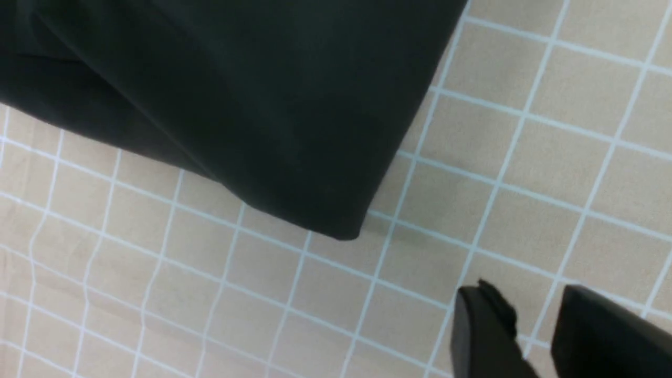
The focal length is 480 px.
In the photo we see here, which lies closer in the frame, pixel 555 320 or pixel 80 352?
pixel 555 320

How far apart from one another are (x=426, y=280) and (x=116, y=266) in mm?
216

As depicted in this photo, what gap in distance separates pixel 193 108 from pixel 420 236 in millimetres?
156

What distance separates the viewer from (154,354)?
0.337m

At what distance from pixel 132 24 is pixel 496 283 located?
0.266 m

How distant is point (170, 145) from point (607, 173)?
0.256 metres

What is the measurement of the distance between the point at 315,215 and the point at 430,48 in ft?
0.371

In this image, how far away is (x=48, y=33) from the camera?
315 millimetres

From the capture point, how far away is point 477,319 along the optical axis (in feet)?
0.310

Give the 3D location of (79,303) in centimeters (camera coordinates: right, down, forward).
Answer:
(-19.4, 7.7, 34.9)

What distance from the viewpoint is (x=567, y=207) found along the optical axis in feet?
0.845

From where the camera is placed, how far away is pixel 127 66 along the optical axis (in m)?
0.295

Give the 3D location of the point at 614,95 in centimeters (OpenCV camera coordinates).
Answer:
(13.8, -5.3, 24.5)

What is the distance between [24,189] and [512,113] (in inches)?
13.36

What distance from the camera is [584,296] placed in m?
0.101

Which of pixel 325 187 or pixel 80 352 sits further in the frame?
pixel 80 352

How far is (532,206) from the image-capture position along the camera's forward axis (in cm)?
26.2

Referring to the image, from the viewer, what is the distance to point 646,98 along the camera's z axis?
242 mm

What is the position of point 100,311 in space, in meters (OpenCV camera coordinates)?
(-0.176, 0.082, 0.345)

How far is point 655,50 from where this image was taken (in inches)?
9.38

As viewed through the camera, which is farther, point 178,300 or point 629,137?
point 178,300
